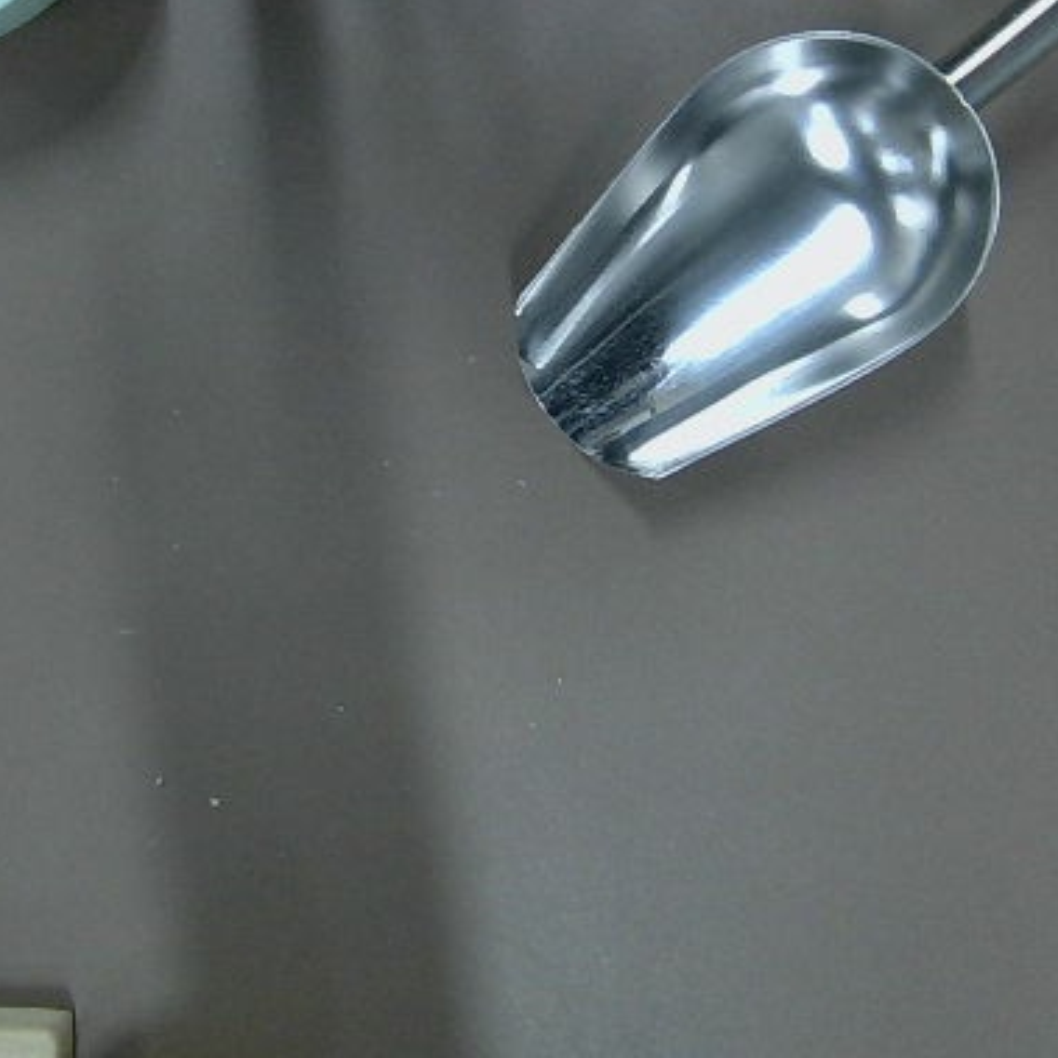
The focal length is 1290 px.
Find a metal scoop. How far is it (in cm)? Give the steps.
Location: (799, 221)
Opposite edges: (835, 34), (972, 284)
Size in pixels = √((972 - 835)² + (284 - 34)²) = 285 px
Actual size ≈ 8.3 cm
Depth = focal length · actual size / size in pixels = 1290 · 8.3 / 285 = 37.6 cm
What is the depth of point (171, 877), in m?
0.423
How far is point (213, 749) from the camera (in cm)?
42.4
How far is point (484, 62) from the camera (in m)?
0.430
